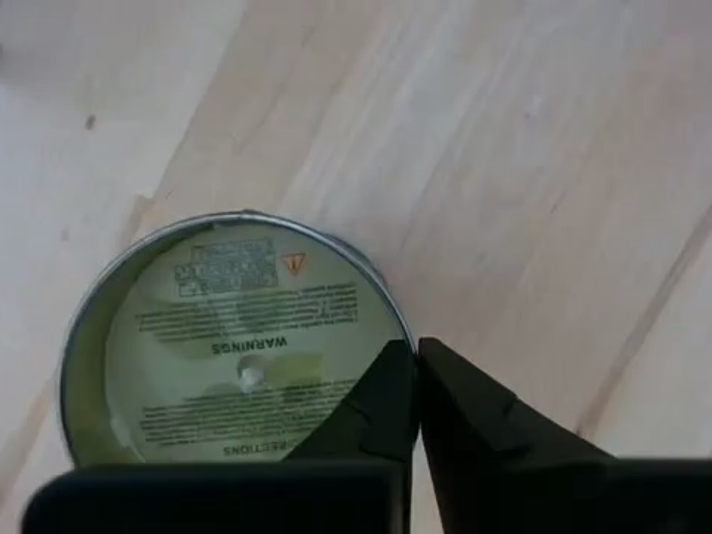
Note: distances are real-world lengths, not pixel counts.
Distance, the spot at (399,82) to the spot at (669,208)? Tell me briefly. 11.8 cm or so.
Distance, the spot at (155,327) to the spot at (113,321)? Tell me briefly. 1.0 cm or so.
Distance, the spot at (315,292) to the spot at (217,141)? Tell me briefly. 11.4 cm or so.
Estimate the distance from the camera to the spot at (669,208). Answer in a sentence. That's 18.5 cm.
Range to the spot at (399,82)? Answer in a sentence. I'd say 19.3 cm.
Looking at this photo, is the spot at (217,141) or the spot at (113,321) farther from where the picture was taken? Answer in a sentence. The spot at (217,141), it's more distant.
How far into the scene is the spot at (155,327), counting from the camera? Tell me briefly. Close to 11.6 cm.
